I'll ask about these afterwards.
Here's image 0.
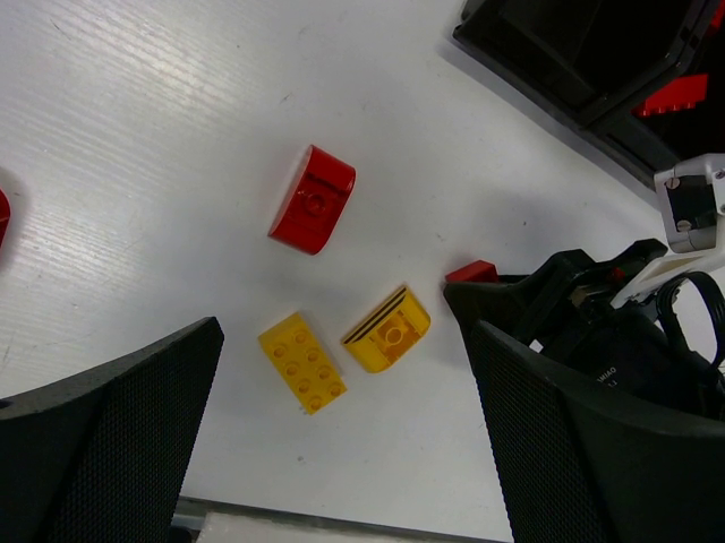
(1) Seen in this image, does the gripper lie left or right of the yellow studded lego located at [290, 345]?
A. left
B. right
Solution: B
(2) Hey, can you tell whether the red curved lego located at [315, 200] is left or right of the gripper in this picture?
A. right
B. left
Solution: B
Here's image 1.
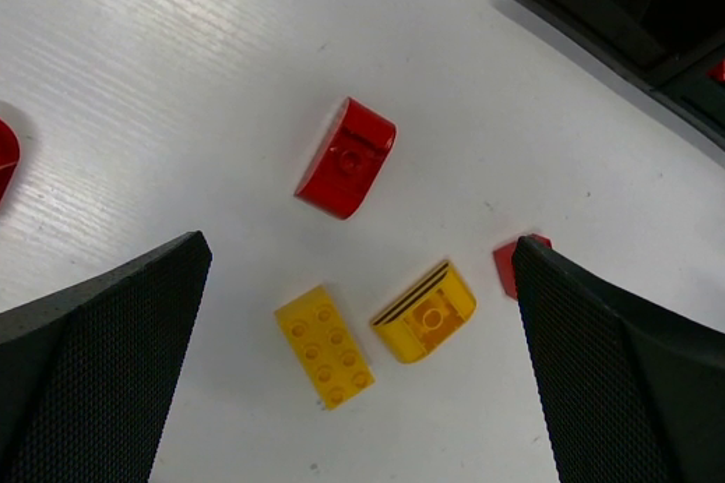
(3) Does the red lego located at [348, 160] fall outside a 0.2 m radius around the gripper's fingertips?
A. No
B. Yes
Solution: A
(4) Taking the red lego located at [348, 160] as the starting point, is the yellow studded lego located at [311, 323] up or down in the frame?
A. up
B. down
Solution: B
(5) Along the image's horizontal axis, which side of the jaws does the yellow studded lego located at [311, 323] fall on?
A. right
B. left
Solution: B
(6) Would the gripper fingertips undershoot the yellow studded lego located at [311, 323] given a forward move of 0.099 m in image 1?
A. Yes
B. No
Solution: B
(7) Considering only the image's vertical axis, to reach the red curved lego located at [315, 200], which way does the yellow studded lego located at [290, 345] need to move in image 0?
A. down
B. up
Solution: B
